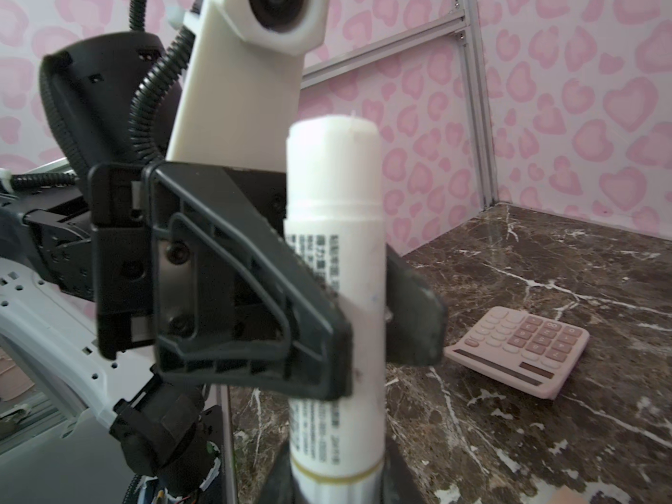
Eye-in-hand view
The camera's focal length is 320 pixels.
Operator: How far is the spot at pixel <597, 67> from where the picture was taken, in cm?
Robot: 52.7 centimeters
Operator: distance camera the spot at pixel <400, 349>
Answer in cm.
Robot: 8.4 centimeters
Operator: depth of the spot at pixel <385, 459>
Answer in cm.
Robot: 7.9 centimeters
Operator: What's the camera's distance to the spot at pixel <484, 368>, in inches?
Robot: 14.4 inches
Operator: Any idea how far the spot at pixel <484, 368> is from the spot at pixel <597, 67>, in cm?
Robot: 50.6 centimeters
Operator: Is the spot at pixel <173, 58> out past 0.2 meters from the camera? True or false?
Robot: false
